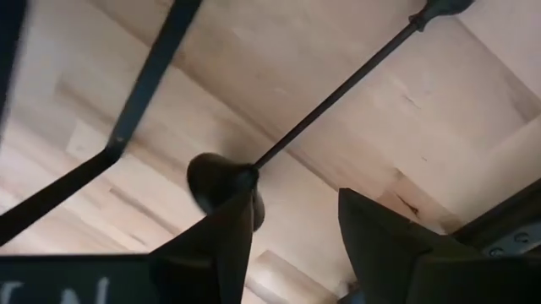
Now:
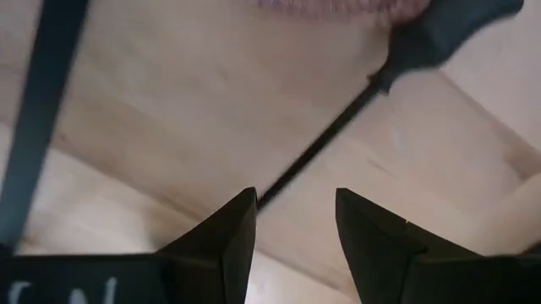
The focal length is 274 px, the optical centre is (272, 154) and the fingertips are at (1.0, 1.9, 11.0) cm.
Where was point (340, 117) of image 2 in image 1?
[383, 50]
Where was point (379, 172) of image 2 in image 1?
[407, 104]
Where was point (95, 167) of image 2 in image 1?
[197, 81]
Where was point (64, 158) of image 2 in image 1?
[179, 73]
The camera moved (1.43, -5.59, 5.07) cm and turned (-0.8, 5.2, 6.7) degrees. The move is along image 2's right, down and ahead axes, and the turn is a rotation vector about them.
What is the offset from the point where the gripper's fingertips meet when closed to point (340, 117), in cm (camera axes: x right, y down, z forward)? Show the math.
Match in image 1: (383, 50)
Lens distortion: small
With the camera's turn undone = (383, 50) rotated by (0.8, -5.2, -6.7) degrees = (343, 38)
Disparity in y = 38 - 117 = -79 px
Pixels from centre = 38 - 154 = -116 px
Depth = (focal length * move down - pixels from centre * move ahead) / disparity = (274 * (-5.59) - (-116) * 5.07) / (-79) = (-1531.66 - (-588.12)) / (-79) = -943.54 / (-79) = 11.9 cm
Right of the camera = (x - centre x) * depth / focal length = (340 - 272) * 11.9 / 274 = 3.0 cm
Down from the camera = (y - centre y) * depth / focal length = (117 - 154) * 11.9 / 274 = -1.6 cm
Offset = (right, down, depth) - fingertips = (3.0, -1.6, 11.9) - (1.0, 1.9, 11.0) = (2.0, -3.5, 0.9) cm
Between the fingers? no
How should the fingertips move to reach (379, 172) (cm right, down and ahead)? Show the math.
Match in image 1: (407, 104)
Lens distortion: small
With the camera's turn undone = (407, 104) rotated by (0.8, -5.2, -6.7) degrees = (371, 89)
Disparity in y = 89 - 172 = -83 px
Pixels from centre = 89 - 154 = -65 px
Depth = (focal length * move down - pixels from centre * move ahead) / disparity = (274 * (-5.59) - (-65) * 5.07) / (-83) = (-1531.66 - (-329.55)) / (-83) = -1202.11 / (-83) = 14.5 cm
Right of the camera = (x - centre x) * depth / focal length = (379 - 272) * 14.5 / 274 = 5.7 cm
Down from the camera = (y - centre y) * depth / focal length = (172 - 154) * 14.5 / 274 = 1.0 cm
Offset = (right, down, depth) - fingertips = (5.7, 1.0, 14.5) - (1.0, 1.9, 11.0) = (4.7, -0.9, 3.5) cm
Between the fingers? no
